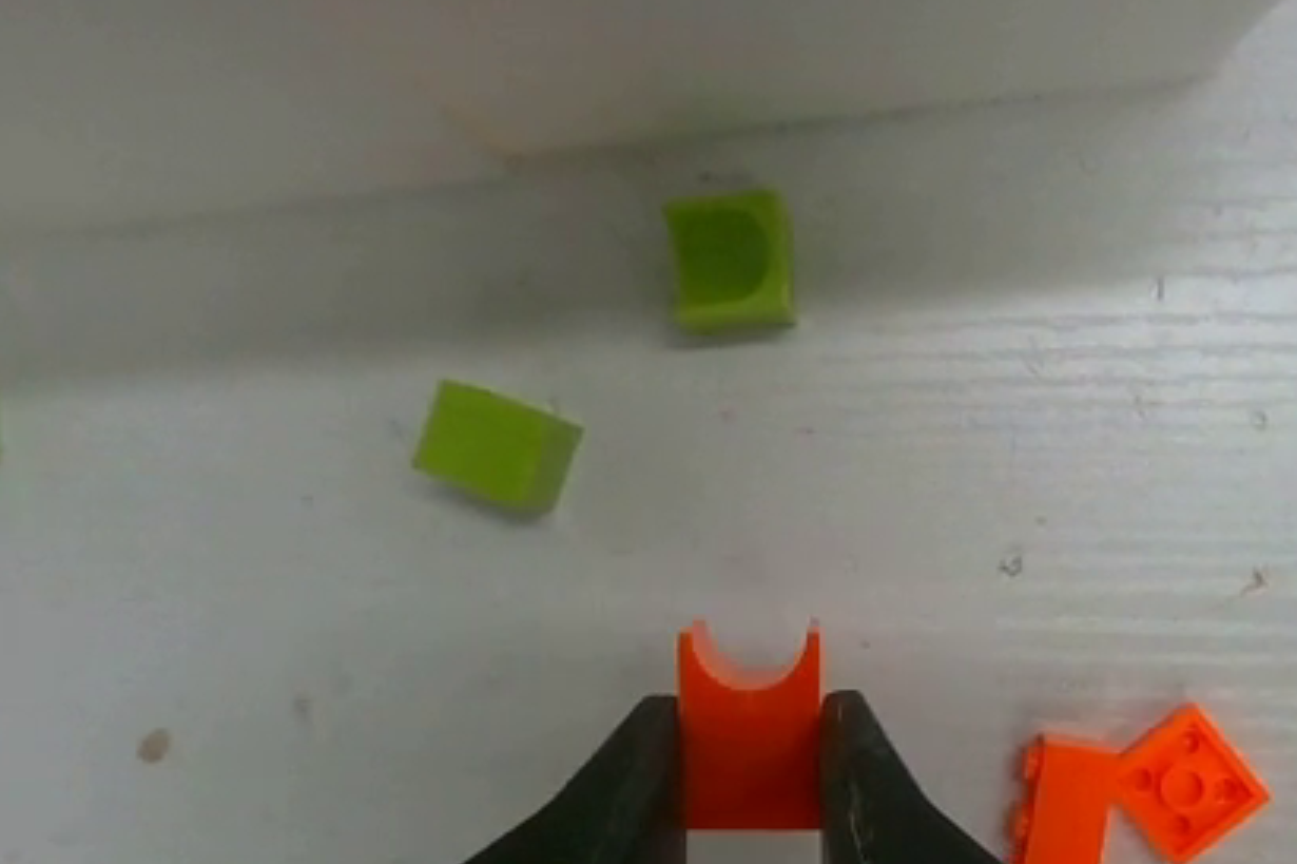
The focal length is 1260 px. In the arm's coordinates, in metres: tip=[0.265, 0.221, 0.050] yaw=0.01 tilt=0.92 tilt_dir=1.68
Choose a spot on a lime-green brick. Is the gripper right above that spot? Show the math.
Lime-green brick: at (495, 447)
Where the gripper would land: (756, 721)
Gap right in the image ≈ -0.036 m
Gap up in the image ≈ 0.035 m
Image right, in the arm's axes = (cos(yaw), sin(yaw)) = (cos(0.01), sin(0.01)) = (1.000, 0.010)
Image up, in the arm's axes = (-sin(yaw), cos(yaw)) = (-0.010, 1.000)
Move = gap right · image right + gap up · image up = -0.036 · (1.000, 0.010) + 0.035 · (-0.010, 1.000) = (-0.036, 0.035) m
Goal = tip + move = (0.265, 0.221) + (-0.036, 0.035) = (0.229, 0.256) m
Distance to move = √((-0.036)² + 0.035²) = 0.050 m
Lined up (within 0.02 m)? 0.050 ≥ 0.02, so no
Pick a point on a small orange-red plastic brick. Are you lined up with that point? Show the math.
Small orange-red plastic brick: at (1191, 789)
Where the gripper would land: (756, 721)
Gap right in the image ≈ 0.054 m
Gap up in the image ≈ -0.011 m
Image right, in the arm's axes = (cos(yaw), sin(yaw)) = (cos(0.01), sin(0.01)) = (1.000, 0.010)
Image up, in the arm's axes = (-sin(yaw), cos(yaw)) = (-0.010, 1.000)
Move = gap right · image right + gap up · image up = 0.054 · (1.000, 0.010) + (-0.011) · (-0.010, 1.000) = (0.054, -0.010) m
Goal = tip + move = (0.265, 0.221) + (0.054, -0.010) = (0.319, 0.211) m
Distance to move = √(0.054² + (-0.010)²) = 0.055 m
Lined up (within 0.02 m)? 0.055 ≥ 0.02, so no
